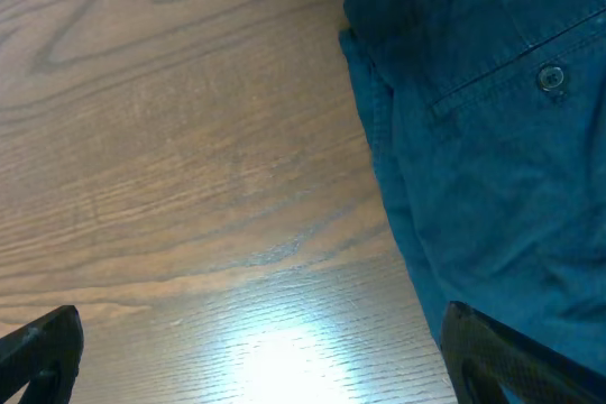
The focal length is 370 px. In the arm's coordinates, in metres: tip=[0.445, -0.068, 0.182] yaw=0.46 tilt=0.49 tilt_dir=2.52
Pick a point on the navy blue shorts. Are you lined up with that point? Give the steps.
Navy blue shorts: pixel (487, 74)
Going straight down, the gripper lands at: (320, 247)
Offset right in the image ≈ 0.107 m
Offset up in the image ≈ 0.118 m
Image right, in the arm's axes = (cos(yaw), sin(yaw)) = (cos(0.46), sin(0.46)) = (0.896, 0.444)
Image up, in the arm's axes = (-sin(yaw), cos(yaw)) = (-0.444, 0.896)
Move = offset right × image right + offset up × image up = 0.107 × (0.896, 0.444) + 0.118 × (-0.444, 0.896) = (0.043, 0.153) m
Goal = tip + move = (0.445, -0.068) + (0.043, 0.153) = (0.488, 0.085) m
Distance to move = √(0.043² + 0.153²) = 0.159 m
Lined up (within 0.02 m)? 0.159 ≥ 0.02, so no
